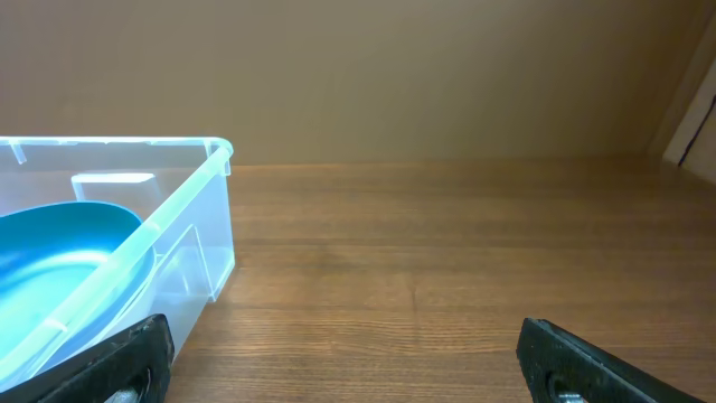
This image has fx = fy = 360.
How far would the fingers have to move in a straight line to touch the bowl located at <62, 252>?
[1] 39.4 cm [2] 77.6 cm [3] 55.3 cm
-> [1] 39.4 cm
